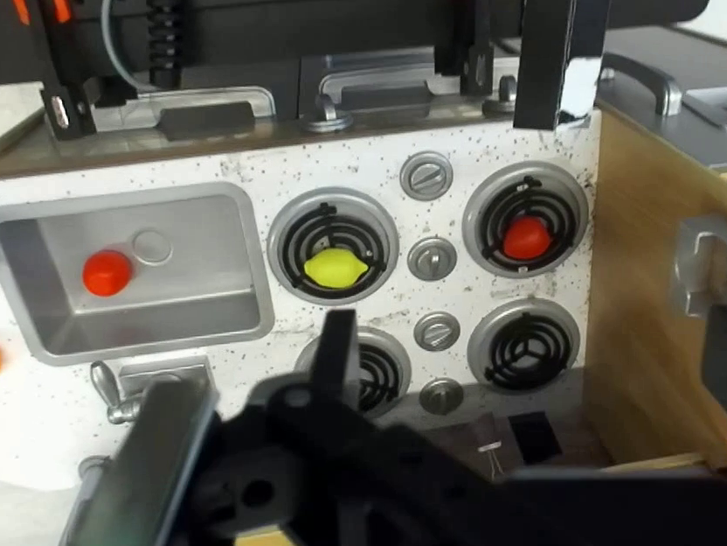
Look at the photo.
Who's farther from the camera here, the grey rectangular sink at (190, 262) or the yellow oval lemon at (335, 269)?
The grey rectangular sink.
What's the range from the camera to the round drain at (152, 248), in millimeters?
~732 millimeters.
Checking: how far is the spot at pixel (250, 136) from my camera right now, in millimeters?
~648 millimeters.
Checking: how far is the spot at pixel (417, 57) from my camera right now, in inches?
~28.1 inches.
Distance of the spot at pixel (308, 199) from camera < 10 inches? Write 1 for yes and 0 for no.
0
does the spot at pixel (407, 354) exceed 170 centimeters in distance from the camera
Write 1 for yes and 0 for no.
0
